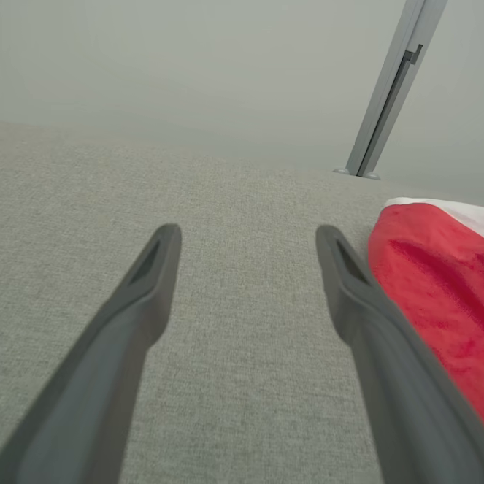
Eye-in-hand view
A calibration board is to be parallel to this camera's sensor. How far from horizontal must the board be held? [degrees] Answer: 49°
